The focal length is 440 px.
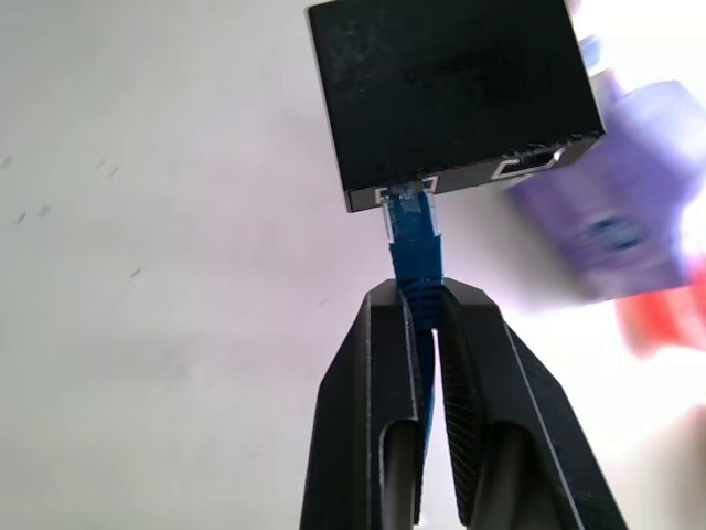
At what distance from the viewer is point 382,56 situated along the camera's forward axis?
0.302 feet

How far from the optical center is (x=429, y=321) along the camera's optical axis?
0.090 metres

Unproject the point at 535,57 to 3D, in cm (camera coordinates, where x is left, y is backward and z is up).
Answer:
(-3.9, -8.9, 4.2)

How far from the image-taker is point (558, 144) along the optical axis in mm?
86

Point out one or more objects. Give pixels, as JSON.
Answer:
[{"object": "blue Ethernet cable", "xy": [412, 237]}]

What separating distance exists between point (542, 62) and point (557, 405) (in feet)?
0.221

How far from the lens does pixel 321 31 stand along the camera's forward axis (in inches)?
3.68

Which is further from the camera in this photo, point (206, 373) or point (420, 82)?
point (206, 373)

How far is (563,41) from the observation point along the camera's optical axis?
0.088 metres

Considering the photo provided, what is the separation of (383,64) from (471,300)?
53 millimetres

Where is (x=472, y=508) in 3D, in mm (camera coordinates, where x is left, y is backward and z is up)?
(-20, -68, -38)

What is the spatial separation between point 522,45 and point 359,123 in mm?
37

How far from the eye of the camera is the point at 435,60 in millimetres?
91

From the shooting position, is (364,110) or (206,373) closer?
(364,110)

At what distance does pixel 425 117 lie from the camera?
0.090m

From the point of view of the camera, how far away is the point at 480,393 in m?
0.063

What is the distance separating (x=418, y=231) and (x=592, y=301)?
0.757 ft
